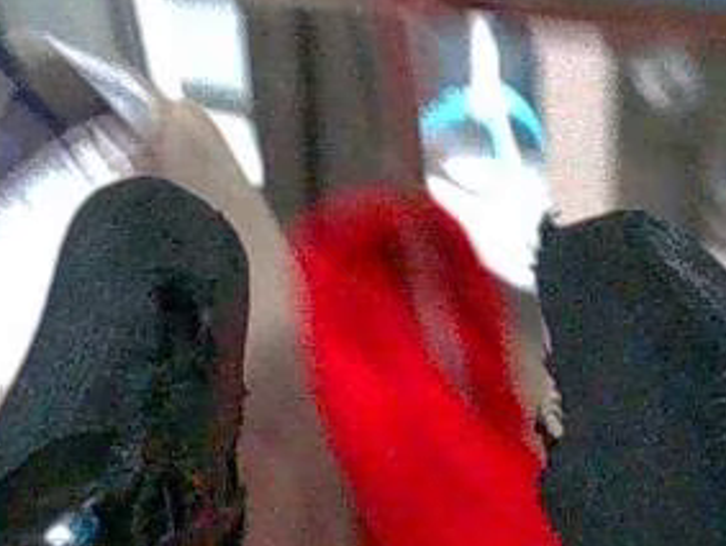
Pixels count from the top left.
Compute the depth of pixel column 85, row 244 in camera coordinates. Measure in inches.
3.2 in.
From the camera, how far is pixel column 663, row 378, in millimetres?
77 mm.
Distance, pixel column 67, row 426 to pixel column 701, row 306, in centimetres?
4.7 cm.
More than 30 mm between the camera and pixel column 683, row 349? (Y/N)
Y.
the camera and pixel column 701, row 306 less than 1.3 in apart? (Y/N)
N.
